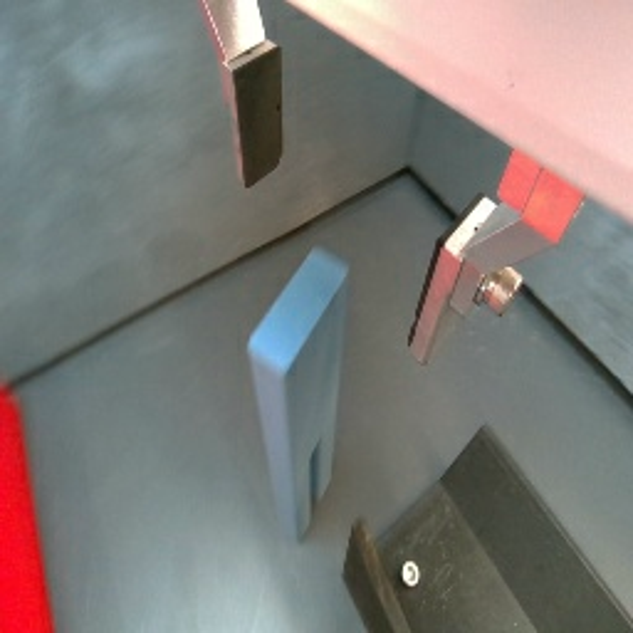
**Give me the range from the camera to pixel column 82, row 179. Report lengths in millimeters. No need to be exact.**
293 mm

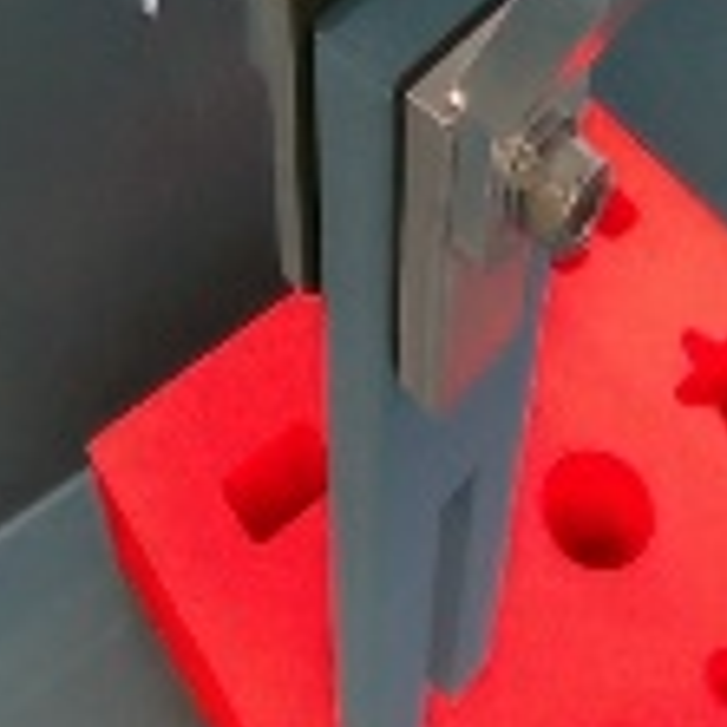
**Give me the range from the camera to pixel column 710, row 153. Report lengths in millimeters. No need to be exact.**
439 mm

